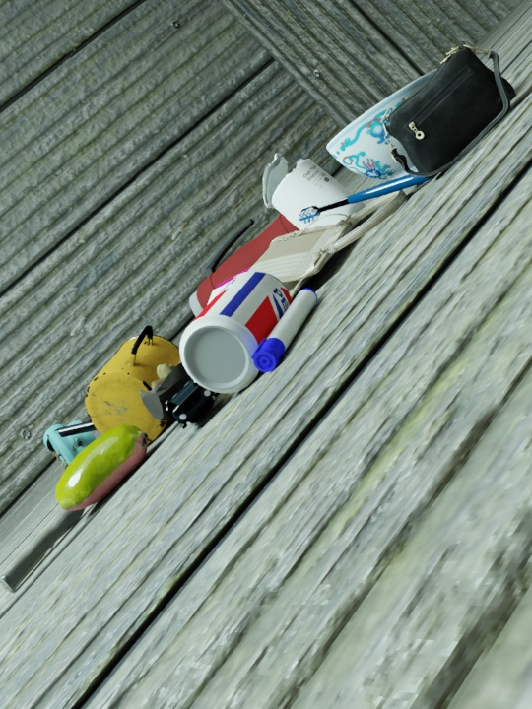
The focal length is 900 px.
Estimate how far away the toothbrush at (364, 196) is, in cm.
93.6
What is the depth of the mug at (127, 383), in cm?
102.2
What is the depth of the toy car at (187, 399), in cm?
82.3
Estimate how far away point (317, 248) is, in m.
0.935
